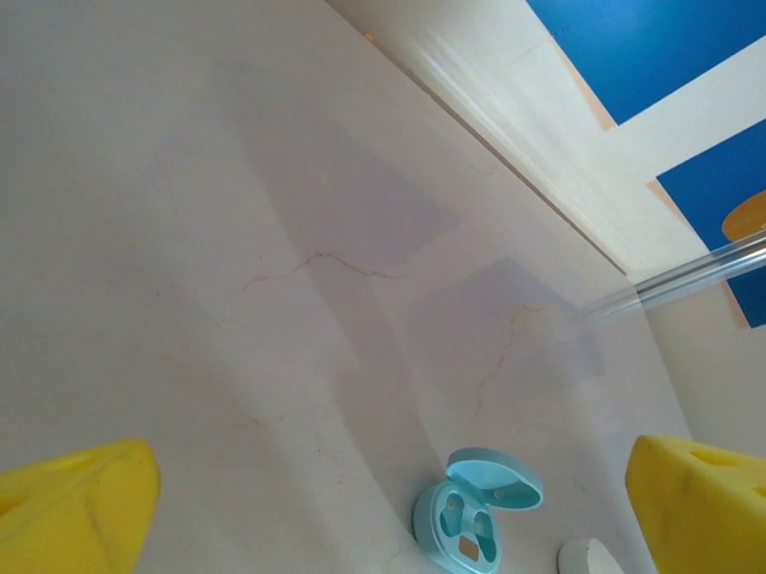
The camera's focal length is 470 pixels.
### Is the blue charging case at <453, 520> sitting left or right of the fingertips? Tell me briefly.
right

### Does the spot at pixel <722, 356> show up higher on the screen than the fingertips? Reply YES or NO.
YES.

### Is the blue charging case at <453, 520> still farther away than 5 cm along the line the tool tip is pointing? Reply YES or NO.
YES.

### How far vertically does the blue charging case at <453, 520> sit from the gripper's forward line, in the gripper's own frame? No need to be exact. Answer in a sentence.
Shift 14 cm down to line up.

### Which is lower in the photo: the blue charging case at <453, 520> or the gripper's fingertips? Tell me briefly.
In the photo, the blue charging case at <453, 520> appears lower than the gripper's fingertips.

